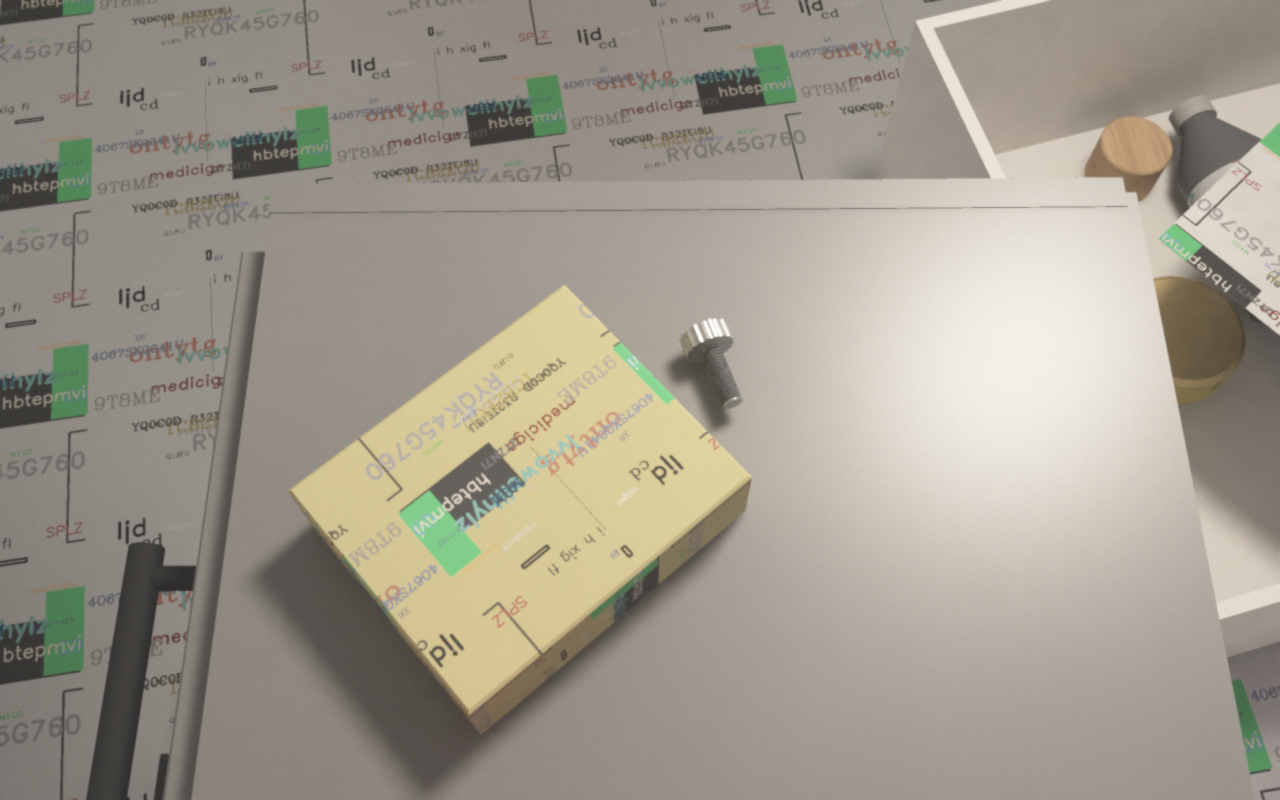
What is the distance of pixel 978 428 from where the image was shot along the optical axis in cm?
36.6

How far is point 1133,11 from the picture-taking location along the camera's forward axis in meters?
0.86

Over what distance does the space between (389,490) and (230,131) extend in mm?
740

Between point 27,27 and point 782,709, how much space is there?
95.0 cm

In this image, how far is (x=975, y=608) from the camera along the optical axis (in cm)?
34.4

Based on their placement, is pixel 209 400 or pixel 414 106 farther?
pixel 414 106

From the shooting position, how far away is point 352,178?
97.2 centimetres

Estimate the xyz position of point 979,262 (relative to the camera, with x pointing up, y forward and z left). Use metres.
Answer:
(0.041, 0.388, -0.101)

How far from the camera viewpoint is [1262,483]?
862mm

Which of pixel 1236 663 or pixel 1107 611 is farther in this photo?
pixel 1236 663

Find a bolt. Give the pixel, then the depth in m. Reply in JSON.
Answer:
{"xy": [711, 351], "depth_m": 0.366}

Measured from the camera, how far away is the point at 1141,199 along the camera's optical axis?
3.121ft

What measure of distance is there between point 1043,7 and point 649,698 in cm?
64.1

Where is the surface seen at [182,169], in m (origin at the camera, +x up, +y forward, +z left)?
(0.172, 0.976, 0.342)

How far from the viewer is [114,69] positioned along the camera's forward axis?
1.02 m

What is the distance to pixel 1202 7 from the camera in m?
0.88

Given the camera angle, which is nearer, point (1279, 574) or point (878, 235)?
point (878, 235)

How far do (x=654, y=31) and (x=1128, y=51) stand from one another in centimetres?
35.3
